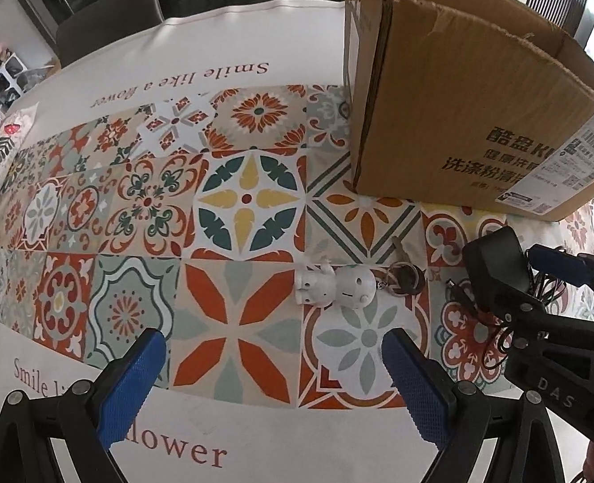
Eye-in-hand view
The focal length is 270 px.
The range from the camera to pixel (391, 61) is 0.092 m.
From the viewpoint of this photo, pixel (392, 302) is 0.175 m away.
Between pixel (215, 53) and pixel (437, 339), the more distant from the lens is pixel (215, 53).
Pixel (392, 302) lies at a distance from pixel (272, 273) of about 0.085 m.
